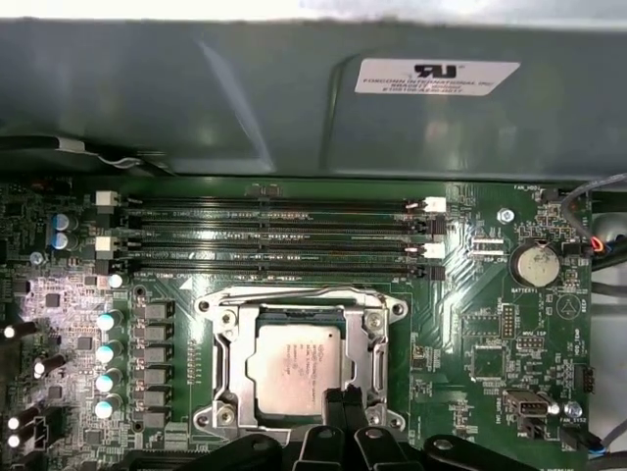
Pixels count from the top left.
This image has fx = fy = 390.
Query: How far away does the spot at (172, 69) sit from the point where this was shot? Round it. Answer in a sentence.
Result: In camera coordinates, the spot at (172, 69) has a depth of 8cm.
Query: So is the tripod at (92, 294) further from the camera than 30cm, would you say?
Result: I don't see a tripod.
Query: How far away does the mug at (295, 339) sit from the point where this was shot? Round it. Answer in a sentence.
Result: No mug in view, so I can't say.
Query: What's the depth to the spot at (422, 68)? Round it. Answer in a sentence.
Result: Relative to the camera, the spot at (422, 68) sits at a depth of 8cm.
